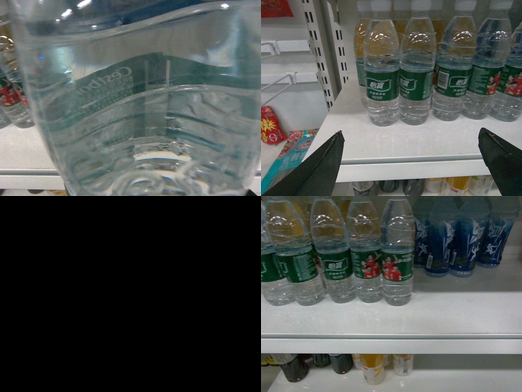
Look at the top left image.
Question: Estimate the true distance between the spot at (18,92) and the spot at (11,116). (Unit: metres)
Answer: 0.08 m.

Question: What depth would a depth sensor at the camera report for the spot at (21,153) (metres)?
Answer: 0.35 m.

Question: What is the depth value of the spot at (11,116) (metres)?
Answer: 0.38 m.

Question: Could you check if the spot at (18,123) is closer to the camera than 0.2 m? (Y/N)
Answer: N.

Question: Give the depth of the spot at (29,127) relative to the camera. (Unit: metres)
Answer: 0.40 m.

Question: At what distance from the camera does the spot at (24,141) appear (metres)?
Answer: 0.37 m.

Question: distance camera the spot at (18,92)
(Unit: metres)
Answer: 0.33 m.

